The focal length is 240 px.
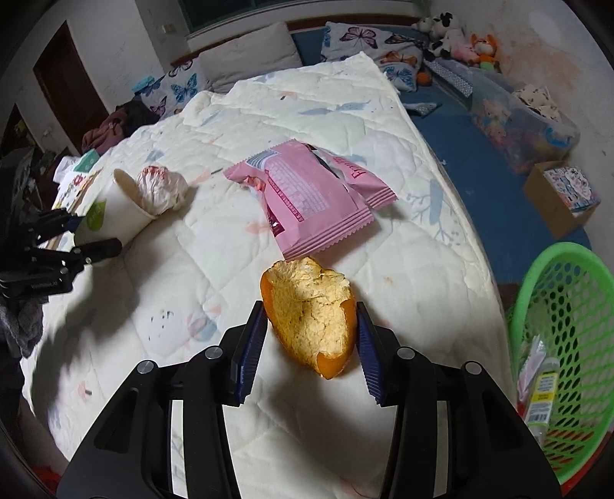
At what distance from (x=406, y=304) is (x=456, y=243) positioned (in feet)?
0.189

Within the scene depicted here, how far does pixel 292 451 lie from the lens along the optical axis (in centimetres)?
9.0

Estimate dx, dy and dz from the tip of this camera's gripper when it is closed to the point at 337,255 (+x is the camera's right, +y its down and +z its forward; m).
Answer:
(0.017, -0.032, 0.021)

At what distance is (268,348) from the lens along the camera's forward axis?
0.125 m

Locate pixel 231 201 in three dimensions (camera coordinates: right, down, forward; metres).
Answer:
(-0.068, -0.040, 0.198)

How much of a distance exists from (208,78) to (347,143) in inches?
58.93

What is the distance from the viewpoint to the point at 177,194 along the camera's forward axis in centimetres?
19.5

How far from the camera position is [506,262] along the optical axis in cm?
40.8

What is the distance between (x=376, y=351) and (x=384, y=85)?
1.156ft

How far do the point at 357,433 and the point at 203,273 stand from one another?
5.72 inches

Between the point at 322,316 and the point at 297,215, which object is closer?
the point at 322,316

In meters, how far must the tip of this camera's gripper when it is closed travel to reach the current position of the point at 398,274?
0.056

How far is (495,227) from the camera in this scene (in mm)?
458

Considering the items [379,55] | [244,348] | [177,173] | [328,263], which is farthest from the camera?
[379,55]

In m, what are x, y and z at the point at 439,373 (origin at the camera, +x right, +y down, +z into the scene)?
(0.045, 0.043, 0.064)

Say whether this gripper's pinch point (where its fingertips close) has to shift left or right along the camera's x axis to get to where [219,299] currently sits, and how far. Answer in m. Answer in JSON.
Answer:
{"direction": "left", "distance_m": 0.061}

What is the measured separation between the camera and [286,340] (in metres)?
0.102

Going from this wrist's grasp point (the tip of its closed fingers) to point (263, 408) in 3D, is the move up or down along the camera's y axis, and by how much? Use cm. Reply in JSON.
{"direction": "down", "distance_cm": 5.1}

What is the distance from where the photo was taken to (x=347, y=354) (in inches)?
3.65

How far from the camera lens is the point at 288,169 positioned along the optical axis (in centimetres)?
14.6

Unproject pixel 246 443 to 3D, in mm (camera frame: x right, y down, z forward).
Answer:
(-34, 108, 94)

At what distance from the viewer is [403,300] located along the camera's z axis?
0.126 metres

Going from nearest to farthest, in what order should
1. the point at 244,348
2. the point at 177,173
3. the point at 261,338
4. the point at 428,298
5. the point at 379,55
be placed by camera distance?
the point at 244,348, the point at 261,338, the point at 428,298, the point at 177,173, the point at 379,55

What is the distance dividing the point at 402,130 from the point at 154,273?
0.278 metres

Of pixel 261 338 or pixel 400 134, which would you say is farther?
pixel 400 134

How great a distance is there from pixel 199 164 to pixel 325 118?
0.160 metres

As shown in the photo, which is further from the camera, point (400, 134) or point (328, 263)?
point (400, 134)
